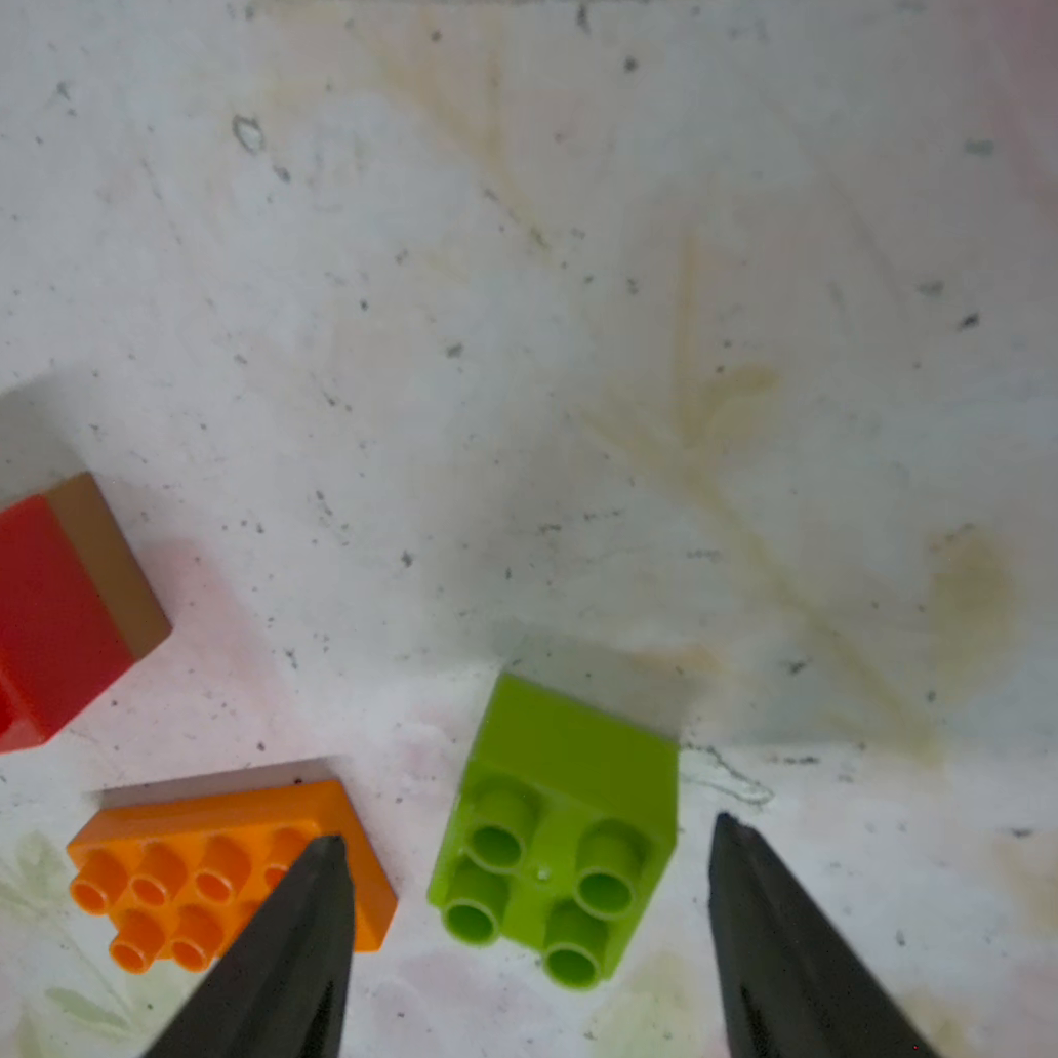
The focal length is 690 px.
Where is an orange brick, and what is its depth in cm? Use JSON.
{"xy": [182, 864], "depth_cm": 13.7}
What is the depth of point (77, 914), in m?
0.17
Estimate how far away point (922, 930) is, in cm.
11.7
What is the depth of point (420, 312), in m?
0.10
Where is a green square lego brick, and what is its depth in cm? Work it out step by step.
Pixel: (559, 843)
Edges: (459, 796), (657, 880)
Apparent size = √((657 - 459)² + (880 - 796)²) = 215 px
True size ≈ 2.9 cm
Distance from the camera = focal length · true size / apparent size = 690 · 2.9 / 215 = 9.3 cm
